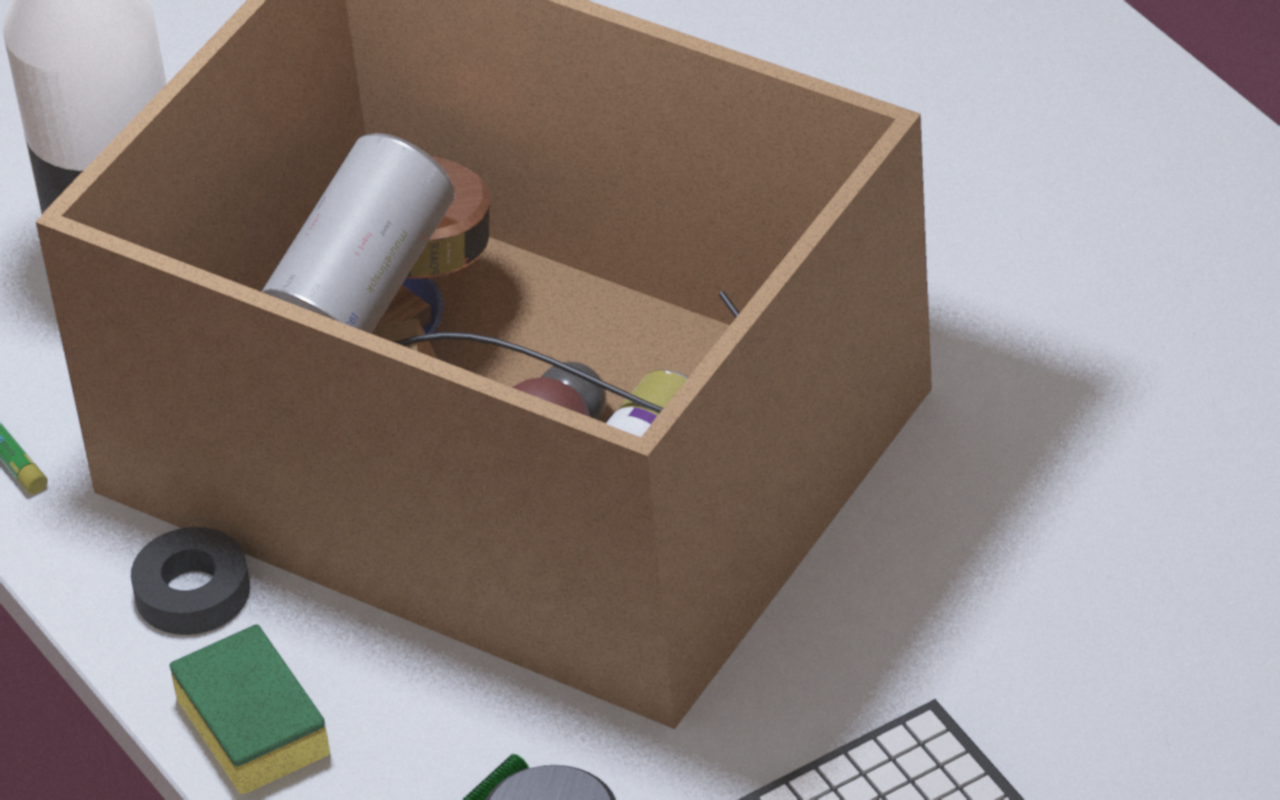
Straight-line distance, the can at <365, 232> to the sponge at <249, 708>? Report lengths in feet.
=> 0.9
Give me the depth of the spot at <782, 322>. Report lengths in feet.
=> 8.8
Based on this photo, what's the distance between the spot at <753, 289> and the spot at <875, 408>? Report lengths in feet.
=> 0.4
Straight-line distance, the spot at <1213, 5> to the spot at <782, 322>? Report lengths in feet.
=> 5.7
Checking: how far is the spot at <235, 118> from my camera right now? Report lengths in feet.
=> 9.4
